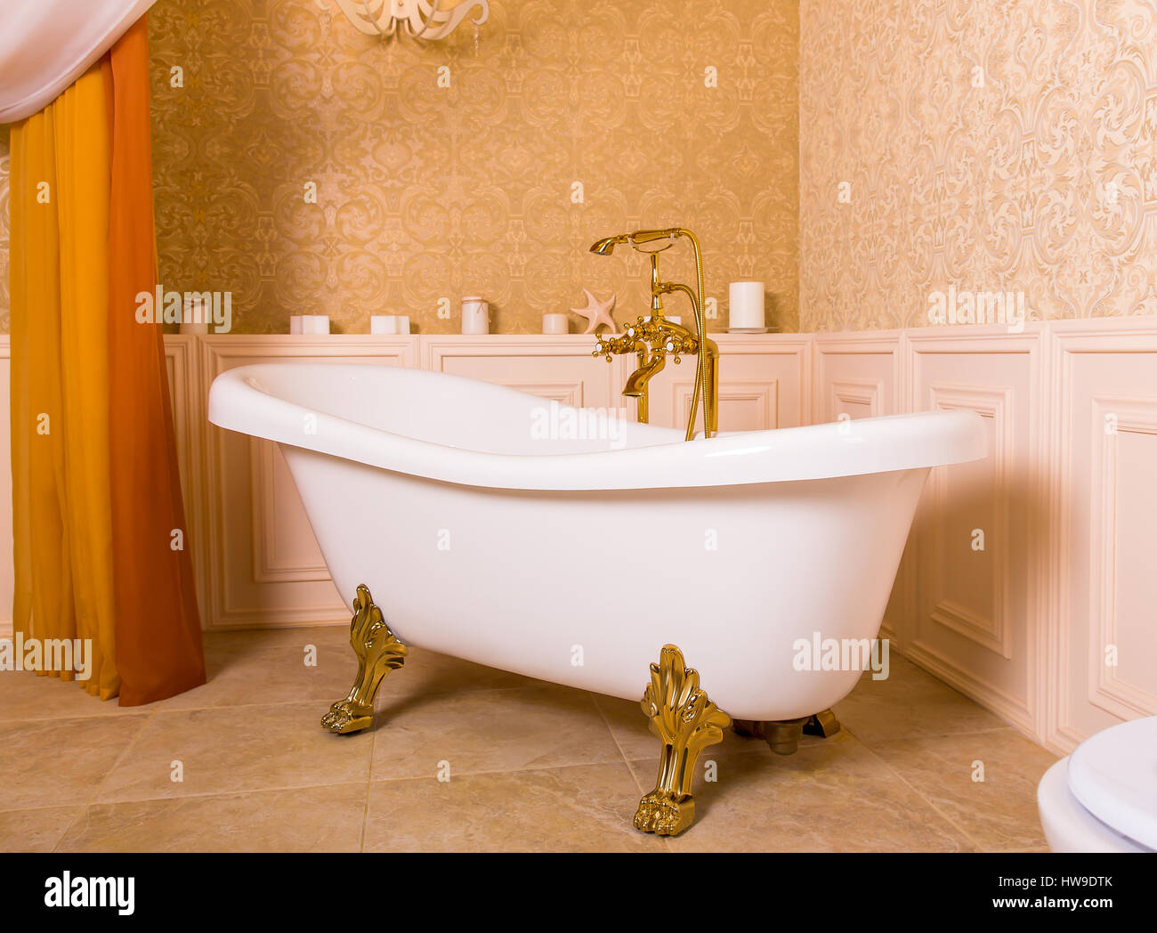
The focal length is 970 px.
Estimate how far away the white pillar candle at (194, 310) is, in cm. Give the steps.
Opposite edges: (196, 291), (196, 334)
Real size ≈ 11.5 cm
Size in pixels = 334 − 291 = 43 px
Distance = focal length × real size ÷ size in pixels = 970 × 11.5 ÷ 43 = 259.4 cm
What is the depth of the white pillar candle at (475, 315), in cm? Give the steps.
Opposite edges: (475, 296), (475, 334)
Real size ≈ 10.5 cm
Size in pixels = 334 − 296 = 38 px
Distance = focal length × real size ÷ size in pixels = 970 × 10.5 ÷ 38 = 268.0 cm
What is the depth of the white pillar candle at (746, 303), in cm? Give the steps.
Opposite edges: (746, 281), (746, 330)
Real size ≈ 14.0 cm
Size in pixels = 330 − 281 = 49 px
Distance = focal length × real size ÷ size in pixels = 970 × 14.0 ÷ 49 = 277.1 cm
